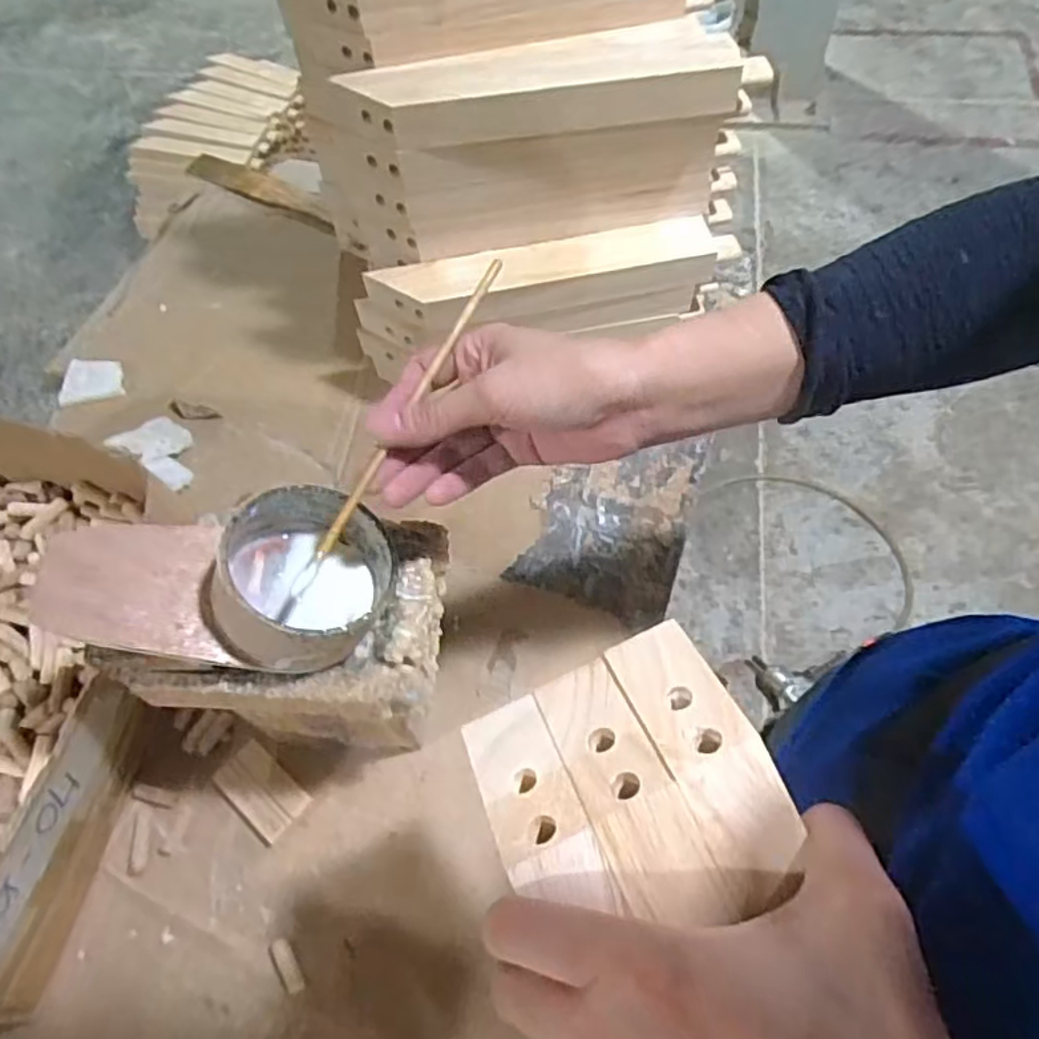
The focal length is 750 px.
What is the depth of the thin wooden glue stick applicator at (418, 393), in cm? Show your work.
Edge pixels: (500, 261), (314, 565)
Actual span ≈ 17.3 cm
Span in the image = sqrt((500 - 314)^2 + (565 - 261)^2) = 356 px
Depth = focal length * actual span / span in the image = 750 * 17.3 / 356 = 36.4 cm
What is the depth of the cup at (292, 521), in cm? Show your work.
Edge pixels: (207, 581), (394, 581)
Actual span ≈ 9.3 cm
Span in the image = 394 - 207 = 187 px
Depth = focal length * actual span / span in the image = 750 * 9.3 / 187 = 37.3 cm
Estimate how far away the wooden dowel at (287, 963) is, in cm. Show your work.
Edge pixels: (275, 939), (298, 994)
Actual span ≈ 3.6 cm
Span in the image = sqrt((298 - 275)^2 + (994 - 939)^2) = 60 px
Depth = focal length * actual span / span in the image = 750 * 3.6 / 60 = 45.0 cm
